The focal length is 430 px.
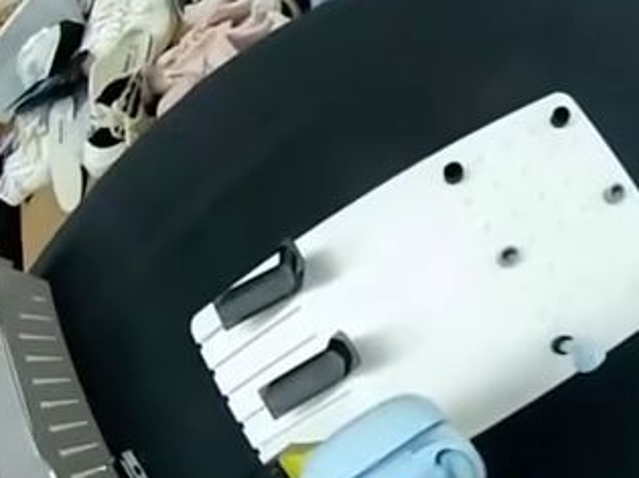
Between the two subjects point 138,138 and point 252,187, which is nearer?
point 252,187

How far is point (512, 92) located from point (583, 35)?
0.275 ft

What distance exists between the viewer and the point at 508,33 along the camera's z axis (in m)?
0.271

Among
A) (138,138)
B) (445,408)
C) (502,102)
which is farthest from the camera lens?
(138,138)

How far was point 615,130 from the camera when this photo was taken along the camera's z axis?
231mm

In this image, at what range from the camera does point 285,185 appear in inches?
11.60

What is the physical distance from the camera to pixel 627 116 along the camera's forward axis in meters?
0.230

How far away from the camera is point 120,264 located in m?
0.336

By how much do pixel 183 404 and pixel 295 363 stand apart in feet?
0.333

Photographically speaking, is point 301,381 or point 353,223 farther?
point 353,223

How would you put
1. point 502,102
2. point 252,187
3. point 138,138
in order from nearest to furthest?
point 502,102 < point 252,187 < point 138,138

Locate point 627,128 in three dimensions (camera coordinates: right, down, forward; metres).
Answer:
(0.197, -0.087, 0.229)

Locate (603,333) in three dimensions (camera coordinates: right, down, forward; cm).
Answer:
(16.2, 5.1, 20.3)

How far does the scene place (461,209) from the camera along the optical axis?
0.245 meters

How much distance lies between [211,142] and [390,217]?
16.0cm

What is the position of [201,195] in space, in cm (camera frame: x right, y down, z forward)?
(-9.0, -3.5, 31.8)

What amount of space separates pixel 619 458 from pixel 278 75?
0.364 meters

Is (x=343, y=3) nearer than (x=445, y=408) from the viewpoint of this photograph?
No

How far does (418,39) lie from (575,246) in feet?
0.617

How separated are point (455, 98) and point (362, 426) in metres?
0.236

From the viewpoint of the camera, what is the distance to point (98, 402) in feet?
1.057

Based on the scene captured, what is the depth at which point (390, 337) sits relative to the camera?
0.242m

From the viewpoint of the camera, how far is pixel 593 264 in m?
0.213
